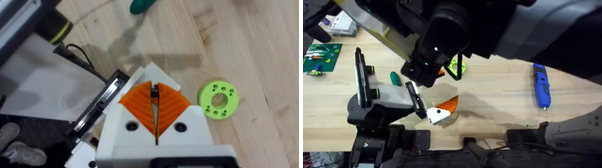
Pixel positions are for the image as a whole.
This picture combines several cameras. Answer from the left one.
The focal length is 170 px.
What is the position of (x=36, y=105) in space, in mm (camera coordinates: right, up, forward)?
(-96, -20, 142)

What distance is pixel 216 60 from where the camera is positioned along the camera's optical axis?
0.388m

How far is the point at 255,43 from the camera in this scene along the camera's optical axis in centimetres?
38.4

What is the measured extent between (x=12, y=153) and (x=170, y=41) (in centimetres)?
145.8

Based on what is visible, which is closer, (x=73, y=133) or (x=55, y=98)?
(x=55, y=98)

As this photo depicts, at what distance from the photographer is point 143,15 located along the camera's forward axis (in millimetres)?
373

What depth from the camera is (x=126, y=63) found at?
0.386m

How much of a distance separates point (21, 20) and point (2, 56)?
0.072 feet

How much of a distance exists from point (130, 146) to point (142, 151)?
0.046ft

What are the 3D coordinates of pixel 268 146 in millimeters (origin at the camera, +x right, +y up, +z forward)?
(288, -160, 420)

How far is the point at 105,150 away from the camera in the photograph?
12.0 centimetres

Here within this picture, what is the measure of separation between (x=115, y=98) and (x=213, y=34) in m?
0.284

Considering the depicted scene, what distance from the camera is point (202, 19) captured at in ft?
1.232

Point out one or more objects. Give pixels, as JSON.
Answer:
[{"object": "small screw", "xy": [153, 93]}]

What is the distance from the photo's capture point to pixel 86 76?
18.0 cm

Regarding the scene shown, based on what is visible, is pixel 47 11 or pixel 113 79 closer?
pixel 47 11

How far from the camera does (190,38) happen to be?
0.381m

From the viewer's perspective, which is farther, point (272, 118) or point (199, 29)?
point (272, 118)
